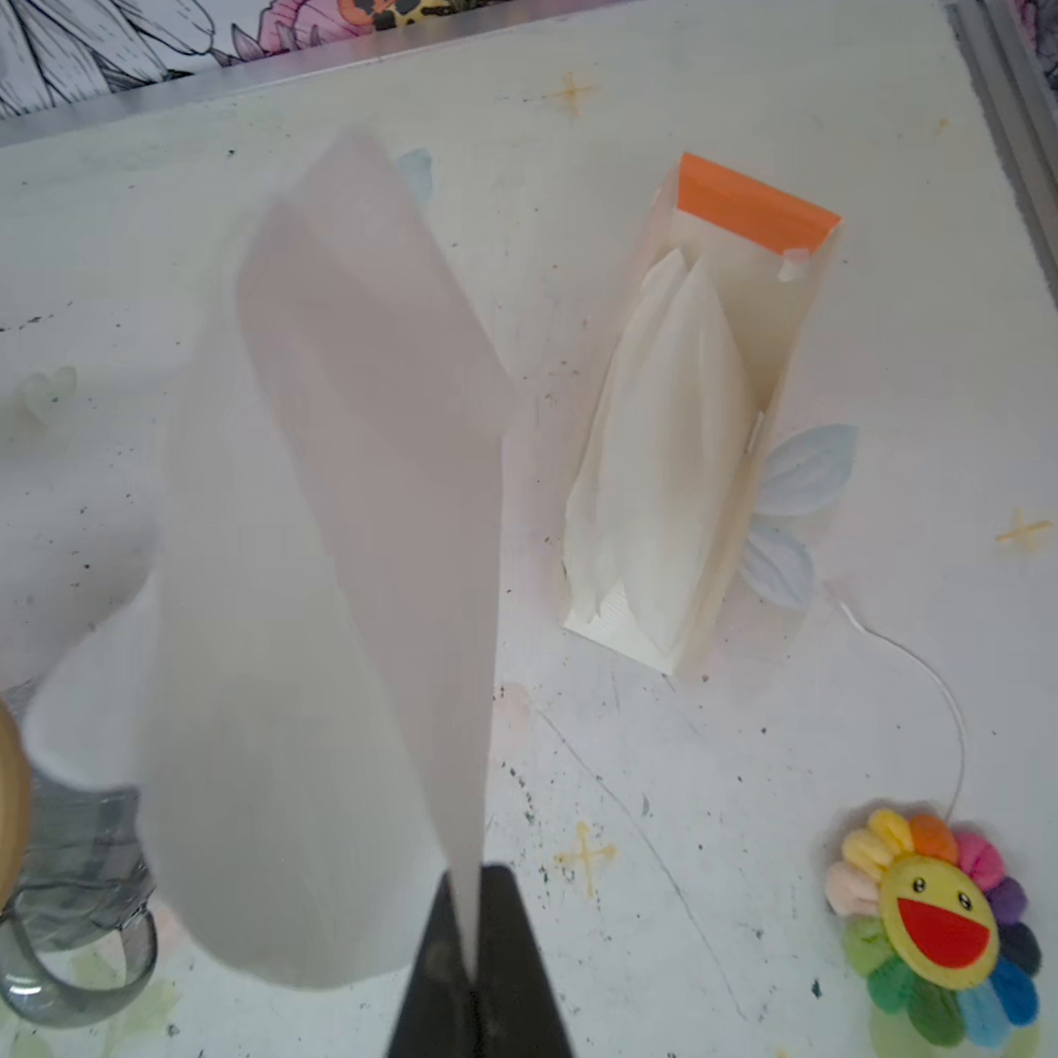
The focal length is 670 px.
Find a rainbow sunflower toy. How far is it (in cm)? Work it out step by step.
Location: (931, 903)
Edge pixels: (848, 959), (1026, 900)
Span in the image = √((1026 − 848)² + (959 − 900)²) = 188 px
Real span ≈ 6.9 cm
Depth = focal length × real span / span in the image = 670 × 6.9 / 188 = 24.6 cm
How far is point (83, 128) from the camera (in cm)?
42.6
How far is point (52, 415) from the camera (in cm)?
37.4
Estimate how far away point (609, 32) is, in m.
0.39
